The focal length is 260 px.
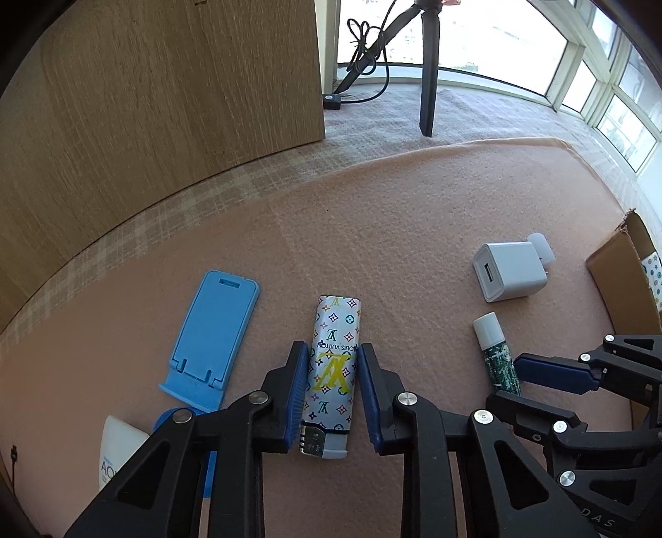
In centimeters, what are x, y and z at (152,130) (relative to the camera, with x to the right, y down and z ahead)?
(-13.5, -11.3, 12.8)

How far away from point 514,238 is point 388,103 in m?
0.229

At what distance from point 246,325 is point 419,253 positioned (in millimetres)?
114

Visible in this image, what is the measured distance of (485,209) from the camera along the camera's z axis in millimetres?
182

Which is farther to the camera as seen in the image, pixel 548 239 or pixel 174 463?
pixel 548 239

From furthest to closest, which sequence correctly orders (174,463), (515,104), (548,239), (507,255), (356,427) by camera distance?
(515,104)
(548,239)
(507,255)
(356,427)
(174,463)

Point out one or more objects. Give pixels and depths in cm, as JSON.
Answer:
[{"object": "lighter", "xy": [333, 372], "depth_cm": 11.4}]

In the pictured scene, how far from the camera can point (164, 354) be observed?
123 mm

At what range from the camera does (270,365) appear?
0.125m

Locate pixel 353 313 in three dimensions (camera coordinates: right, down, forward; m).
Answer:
(0.010, 0.016, 0.129)

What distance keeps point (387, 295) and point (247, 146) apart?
0.164 m

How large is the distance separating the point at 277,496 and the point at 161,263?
0.537ft

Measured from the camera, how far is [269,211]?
0.553ft

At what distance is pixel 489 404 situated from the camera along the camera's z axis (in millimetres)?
109

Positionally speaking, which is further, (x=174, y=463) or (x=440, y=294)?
(x=440, y=294)

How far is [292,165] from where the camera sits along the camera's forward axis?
0.195 m

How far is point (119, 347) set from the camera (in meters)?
0.121

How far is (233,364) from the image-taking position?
123 millimetres
